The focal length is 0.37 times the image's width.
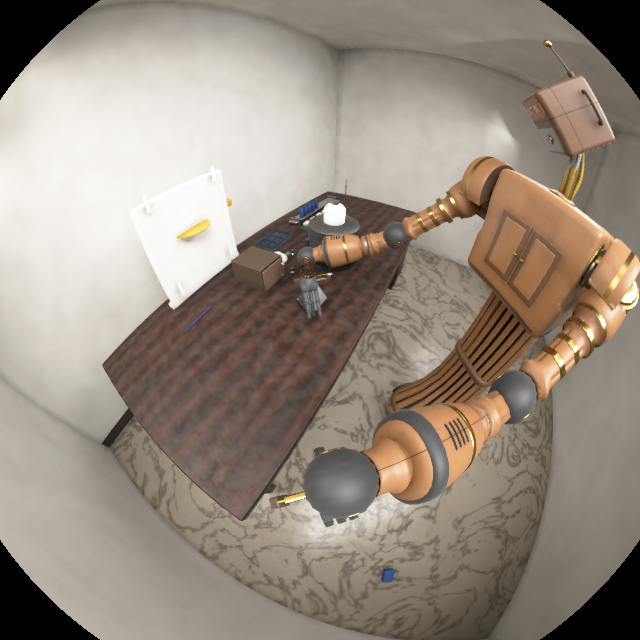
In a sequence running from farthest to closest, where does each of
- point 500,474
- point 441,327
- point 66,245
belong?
point 441,327
point 500,474
point 66,245

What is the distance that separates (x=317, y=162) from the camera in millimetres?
2282

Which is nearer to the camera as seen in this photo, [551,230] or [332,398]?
[551,230]

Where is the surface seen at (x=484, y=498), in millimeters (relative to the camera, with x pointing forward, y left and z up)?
(959, -1099, -1193)

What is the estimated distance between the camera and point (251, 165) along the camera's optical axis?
1537 mm

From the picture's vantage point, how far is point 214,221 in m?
1.040

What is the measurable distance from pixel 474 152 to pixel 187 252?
282.4cm

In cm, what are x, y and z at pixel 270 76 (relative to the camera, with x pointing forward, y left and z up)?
(111.4, 39.7, 195.4)

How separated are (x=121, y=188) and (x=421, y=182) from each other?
285.2 centimetres

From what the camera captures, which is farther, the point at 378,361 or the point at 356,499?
the point at 378,361

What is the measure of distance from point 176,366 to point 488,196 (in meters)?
1.229

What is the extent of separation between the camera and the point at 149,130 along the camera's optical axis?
0.728 m

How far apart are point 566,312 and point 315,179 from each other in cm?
270.9

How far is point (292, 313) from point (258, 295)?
212 millimetres

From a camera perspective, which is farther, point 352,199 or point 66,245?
point 352,199

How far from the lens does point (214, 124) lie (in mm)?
1055

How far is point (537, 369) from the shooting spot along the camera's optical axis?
27.3 centimetres

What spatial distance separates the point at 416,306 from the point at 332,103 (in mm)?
2547

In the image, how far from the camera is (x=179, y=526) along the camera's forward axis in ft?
2.812

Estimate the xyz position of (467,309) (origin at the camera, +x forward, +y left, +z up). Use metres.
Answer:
(2.110, -1.540, 0.110)

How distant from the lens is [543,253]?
1.094 ft

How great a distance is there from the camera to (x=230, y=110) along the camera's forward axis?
107.8 cm

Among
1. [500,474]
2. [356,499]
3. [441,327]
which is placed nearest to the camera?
[356,499]
